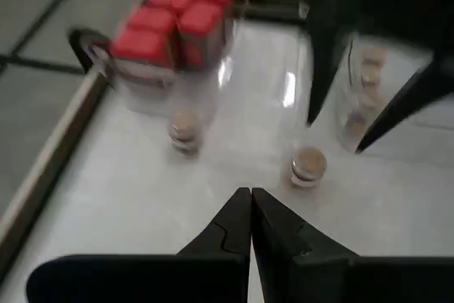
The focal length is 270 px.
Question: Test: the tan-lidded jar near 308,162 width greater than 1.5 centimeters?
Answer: Yes

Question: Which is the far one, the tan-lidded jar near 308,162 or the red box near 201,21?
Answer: Between the tan-lidded jar near 308,162 and the red box near 201,21, the more distant from the lens is the red box.

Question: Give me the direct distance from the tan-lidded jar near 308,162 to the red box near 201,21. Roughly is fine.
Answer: The straight-line distance between the tan-lidded jar near 308,162 and the red box near 201,21 is 25 centimeters.

